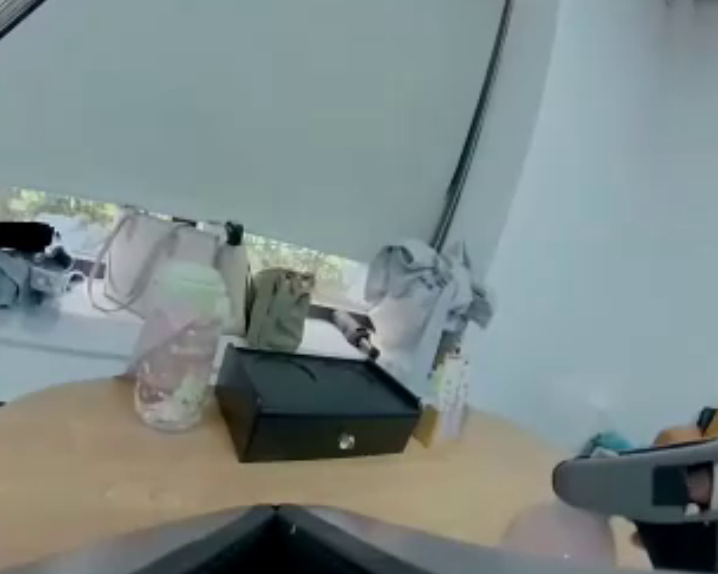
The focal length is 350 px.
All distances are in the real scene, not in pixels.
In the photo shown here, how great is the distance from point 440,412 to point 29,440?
1.728 feet

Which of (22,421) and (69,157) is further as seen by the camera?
(69,157)

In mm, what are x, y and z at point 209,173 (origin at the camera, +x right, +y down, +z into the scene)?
(-394, -321, 905)

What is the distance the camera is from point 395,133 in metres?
1.17

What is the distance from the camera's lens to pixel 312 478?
0.35 meters

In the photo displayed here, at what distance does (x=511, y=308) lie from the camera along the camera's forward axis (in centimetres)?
130.4

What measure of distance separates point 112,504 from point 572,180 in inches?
62.08

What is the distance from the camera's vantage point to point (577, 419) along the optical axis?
1671 millimetres

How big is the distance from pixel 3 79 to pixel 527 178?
151.3 centimetres

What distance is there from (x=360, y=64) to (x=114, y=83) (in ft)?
2.29

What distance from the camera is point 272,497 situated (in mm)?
301

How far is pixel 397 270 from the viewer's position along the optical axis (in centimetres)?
112.7

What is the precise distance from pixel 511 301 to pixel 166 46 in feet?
4.35

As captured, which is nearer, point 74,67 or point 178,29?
point 74,67

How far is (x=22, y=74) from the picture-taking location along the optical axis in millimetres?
573

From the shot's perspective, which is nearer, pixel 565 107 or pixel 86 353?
pixel 86 353

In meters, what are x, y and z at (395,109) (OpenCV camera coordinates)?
(0.134, -0.574, 1.146)

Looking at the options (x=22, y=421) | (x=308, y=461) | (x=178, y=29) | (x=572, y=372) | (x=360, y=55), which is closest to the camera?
(x=22, y=421)

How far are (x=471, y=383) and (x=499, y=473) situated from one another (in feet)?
2.79

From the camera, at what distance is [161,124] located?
31.57 inches

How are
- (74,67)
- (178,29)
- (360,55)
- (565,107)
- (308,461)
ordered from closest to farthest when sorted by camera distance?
(308,461)
(74,67)
(178,29)
(360,55)
(565,107)

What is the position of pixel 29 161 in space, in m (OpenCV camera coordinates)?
(-0.786, -0.350, 0.639)

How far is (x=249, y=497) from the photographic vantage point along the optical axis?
0.29 meters
